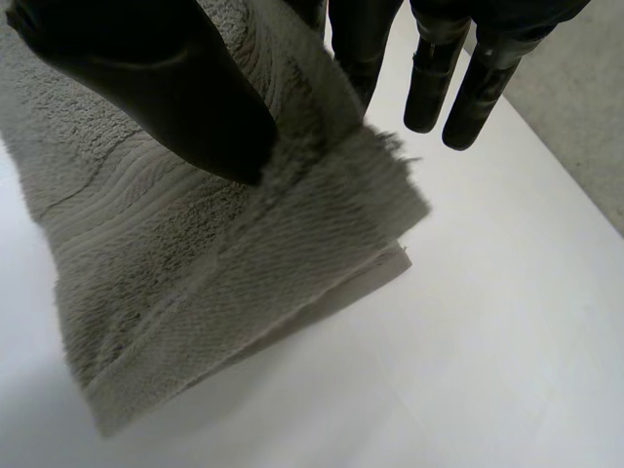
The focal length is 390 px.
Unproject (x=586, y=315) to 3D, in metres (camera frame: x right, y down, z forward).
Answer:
(0.312, 0.095, 0.427)

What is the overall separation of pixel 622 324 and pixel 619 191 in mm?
235

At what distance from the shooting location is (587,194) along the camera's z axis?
0.604 metres

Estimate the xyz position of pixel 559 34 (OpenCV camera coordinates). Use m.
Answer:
(0.369, -0.289, 0.560)

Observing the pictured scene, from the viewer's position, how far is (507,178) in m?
0.515

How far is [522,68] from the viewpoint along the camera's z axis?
23.81 inches

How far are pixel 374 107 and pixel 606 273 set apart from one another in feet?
1.250

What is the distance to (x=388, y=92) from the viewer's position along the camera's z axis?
48.2cm

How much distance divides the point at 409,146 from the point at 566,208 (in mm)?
284

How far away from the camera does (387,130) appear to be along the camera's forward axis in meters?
0.453

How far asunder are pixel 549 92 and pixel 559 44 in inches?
2.64

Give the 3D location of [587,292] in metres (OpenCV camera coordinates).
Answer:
(0.332, 0.073, 0.453)

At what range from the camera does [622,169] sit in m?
0.565

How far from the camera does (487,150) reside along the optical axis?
0.527 meters

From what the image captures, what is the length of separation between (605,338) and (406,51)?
0.439m

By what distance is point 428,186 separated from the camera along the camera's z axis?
430 millimetres

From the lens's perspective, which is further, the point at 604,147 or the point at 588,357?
the point at 604,147

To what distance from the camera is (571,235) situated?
51.6 centimetres

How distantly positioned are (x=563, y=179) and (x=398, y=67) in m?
0.315
